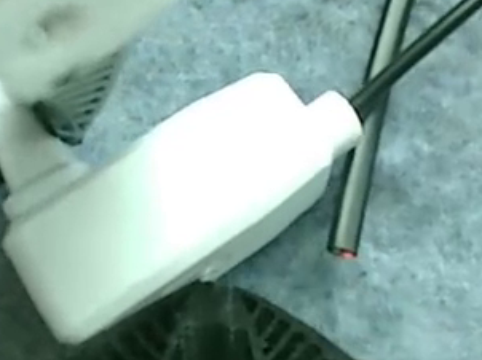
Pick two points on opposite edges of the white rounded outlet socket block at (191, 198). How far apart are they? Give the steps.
Real span ≈ 6.1 cm
Edge pixels: (32, 298), (347, 101)
Span in the image = √((347 - 32)² + (298 - 101)²) = 372 px
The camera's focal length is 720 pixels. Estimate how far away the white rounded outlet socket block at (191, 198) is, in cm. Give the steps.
Depth = focal length · real span / span in the image = 720 · 6.1 / 372 = 11.8 cm
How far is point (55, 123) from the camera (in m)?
0.117
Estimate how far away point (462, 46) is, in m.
0.141
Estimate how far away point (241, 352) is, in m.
0.111
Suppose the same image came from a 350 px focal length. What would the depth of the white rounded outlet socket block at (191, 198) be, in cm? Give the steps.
Depth = focal length · real span / span in the image = 350 · 6.1 / 372 = 5.7 cm
